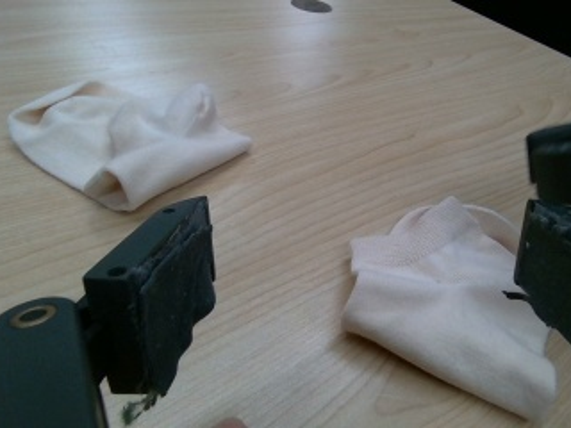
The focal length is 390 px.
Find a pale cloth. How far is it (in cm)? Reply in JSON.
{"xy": [152, 148], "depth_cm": 18.5}
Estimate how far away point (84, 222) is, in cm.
17.6
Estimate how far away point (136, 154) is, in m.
0.178
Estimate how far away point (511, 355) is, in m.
0.148
